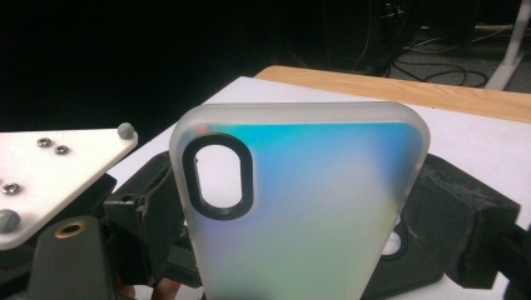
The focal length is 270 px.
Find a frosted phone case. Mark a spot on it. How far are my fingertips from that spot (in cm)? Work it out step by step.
Where the fingertips would meet: pixel (286, 170), depth ≈ 11.2 cm
Frosted phone case: pixel (288, 246), depth ≈ 8.5 cm
Ahead = object depth − fingertip depth = 8.5 − 11.2 = -2.7 cm
Right of the fingertips ≈ -0.1 cm
Down from the fingertips ≈ 2.2 cm
Straight-line distance = √(ahead² + right² + down²) = √((-2.7)² + (-0.1)² + 2.2²) = 3.5 cm
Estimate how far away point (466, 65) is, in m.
1.455
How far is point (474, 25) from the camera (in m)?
1.320
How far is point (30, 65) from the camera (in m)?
0.741
